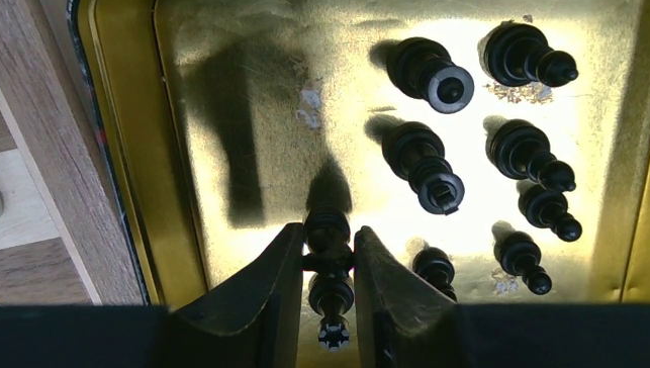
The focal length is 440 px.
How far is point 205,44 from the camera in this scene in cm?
13.9

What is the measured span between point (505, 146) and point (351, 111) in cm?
5.4

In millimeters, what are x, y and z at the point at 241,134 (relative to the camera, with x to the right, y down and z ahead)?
(-28, -17, 150)

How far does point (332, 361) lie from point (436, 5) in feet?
0.480

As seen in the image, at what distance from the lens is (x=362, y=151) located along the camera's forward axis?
15.4cm

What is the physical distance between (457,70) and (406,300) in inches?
2.32

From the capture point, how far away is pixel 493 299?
0.178 m

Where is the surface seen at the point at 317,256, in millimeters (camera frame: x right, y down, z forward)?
(-2, 24, 144)

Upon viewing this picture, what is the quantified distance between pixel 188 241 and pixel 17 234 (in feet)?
0.170

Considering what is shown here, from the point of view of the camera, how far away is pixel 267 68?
0.142 m

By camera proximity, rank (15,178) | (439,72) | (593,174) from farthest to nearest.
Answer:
(593,174) > (15,178) > (439,72)

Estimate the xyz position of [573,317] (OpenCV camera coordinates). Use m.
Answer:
(0.019, 0.010, 0.033)

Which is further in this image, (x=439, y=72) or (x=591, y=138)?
(x=591, y=138)

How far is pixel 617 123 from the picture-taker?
15.0 centimetres

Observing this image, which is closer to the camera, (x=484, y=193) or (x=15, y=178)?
(x=15, y=178)

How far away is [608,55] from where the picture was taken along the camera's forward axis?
0.141 metres

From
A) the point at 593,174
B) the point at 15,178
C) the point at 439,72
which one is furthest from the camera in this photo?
the point at 593,174

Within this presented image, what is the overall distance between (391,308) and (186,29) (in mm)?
108

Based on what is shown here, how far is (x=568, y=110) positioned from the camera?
0.148m

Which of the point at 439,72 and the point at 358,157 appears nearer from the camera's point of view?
the point at 439,72

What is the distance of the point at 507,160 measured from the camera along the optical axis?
14.6cm

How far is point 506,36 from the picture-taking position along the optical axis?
133 mm

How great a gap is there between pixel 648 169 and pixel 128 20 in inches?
7.02
